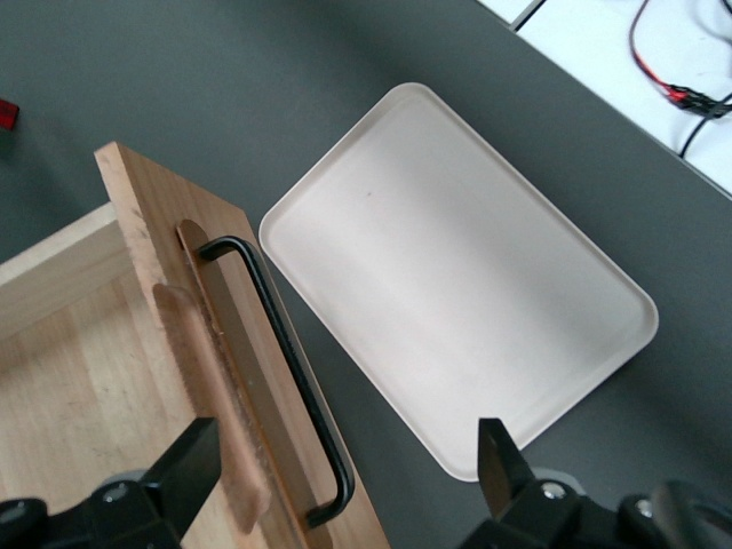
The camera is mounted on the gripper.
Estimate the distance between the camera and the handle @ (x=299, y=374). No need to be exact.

About 23 cm from the camera.

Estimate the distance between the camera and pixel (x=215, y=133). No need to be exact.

About 57 cm from the camera.

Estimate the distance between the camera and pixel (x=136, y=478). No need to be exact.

About 11 cm from the camera.

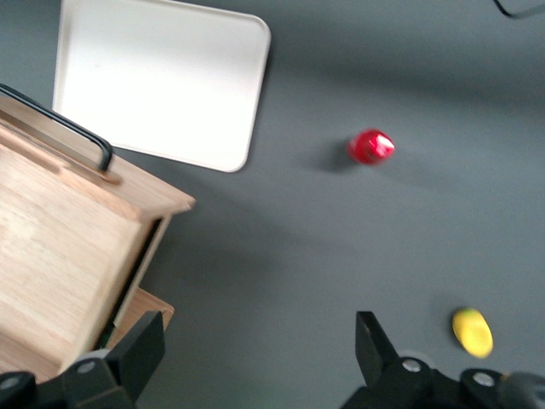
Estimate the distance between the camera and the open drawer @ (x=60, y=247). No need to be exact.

About 43 cm from the camera.

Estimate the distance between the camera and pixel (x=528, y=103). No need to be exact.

About 54 cm from the camera.

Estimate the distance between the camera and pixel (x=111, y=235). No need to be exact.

About 42 cm from the camera.

